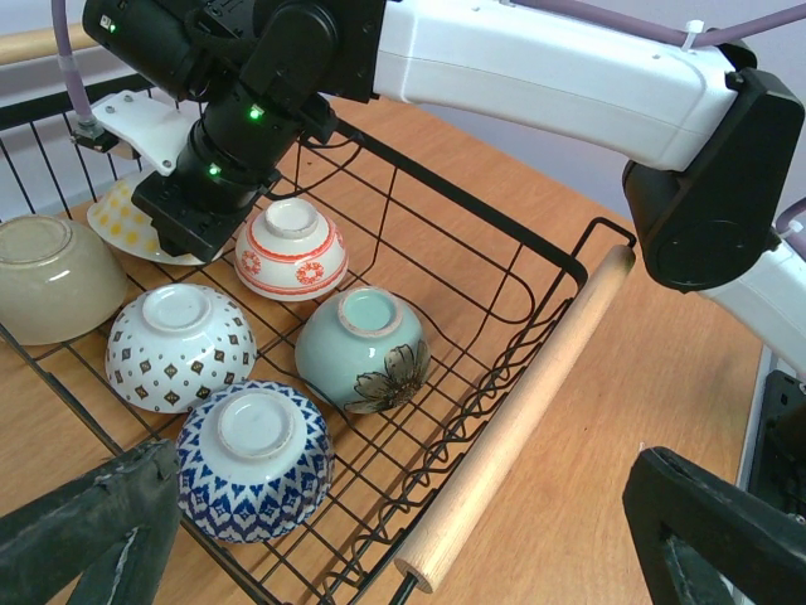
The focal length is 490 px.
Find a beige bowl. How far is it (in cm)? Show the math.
Position in the image: (63, 282)
Edge pixels: (63, 219), (63, 340)
Size in the image = 340 − 219 = 121 px
Physical size ≈ 9.9 cm
Depth = focal length × physical size / size in the image = 490 × 9.9 / 121 = 40.1 cm
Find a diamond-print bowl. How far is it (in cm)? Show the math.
Position in the image: (180, 345)
Edge pixels: (109, 383), (239, 311)
Size in the image = √((239 − 109)² + (383 − 311)²) = 149 px
Physical size ≈ 11.2 cm
Depth = focal length × physical size / size in the image = 490 × 11.2 / 149 = 36.8 cm
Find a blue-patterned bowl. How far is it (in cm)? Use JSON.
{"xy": [256, 446], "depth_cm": 32.0}
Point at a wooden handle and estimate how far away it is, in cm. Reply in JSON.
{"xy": [430, 551], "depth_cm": 18.0}
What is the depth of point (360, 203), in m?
0.628
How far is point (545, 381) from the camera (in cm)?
24.2
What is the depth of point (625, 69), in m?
0.242
